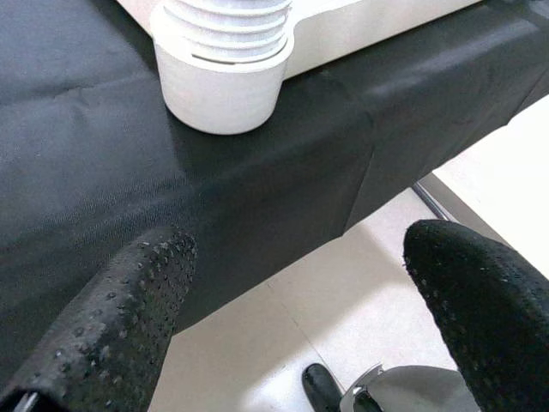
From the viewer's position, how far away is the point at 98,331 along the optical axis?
5.7cm

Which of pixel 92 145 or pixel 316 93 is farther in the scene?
pixel 316 93

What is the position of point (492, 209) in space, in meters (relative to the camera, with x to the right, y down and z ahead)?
(0.585, 0.014, 0.943)

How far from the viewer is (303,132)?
0.711 feet

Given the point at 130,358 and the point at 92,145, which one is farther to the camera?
the point at 92,145

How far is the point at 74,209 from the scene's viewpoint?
0.524ft

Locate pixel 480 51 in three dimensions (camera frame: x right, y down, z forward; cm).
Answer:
(17.5, -13.1, 29.7)

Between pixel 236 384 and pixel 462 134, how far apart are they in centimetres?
67.2

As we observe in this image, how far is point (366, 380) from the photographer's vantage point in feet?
1.629

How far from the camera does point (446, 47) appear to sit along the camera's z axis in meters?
0.285

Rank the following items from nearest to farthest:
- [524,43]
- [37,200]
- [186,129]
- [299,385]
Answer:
[37,200], [186,129], [524,43], [299,385]

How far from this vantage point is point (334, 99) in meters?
0.234

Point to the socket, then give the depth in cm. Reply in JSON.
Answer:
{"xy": [224, 82], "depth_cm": 16.5}

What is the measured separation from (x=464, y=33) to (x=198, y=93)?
262 mm

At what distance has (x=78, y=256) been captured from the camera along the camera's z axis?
16.4cm

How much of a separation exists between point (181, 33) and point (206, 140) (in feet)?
0.191

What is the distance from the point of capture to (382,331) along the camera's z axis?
33.67 inches

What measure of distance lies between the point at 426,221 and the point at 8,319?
0.186 metres
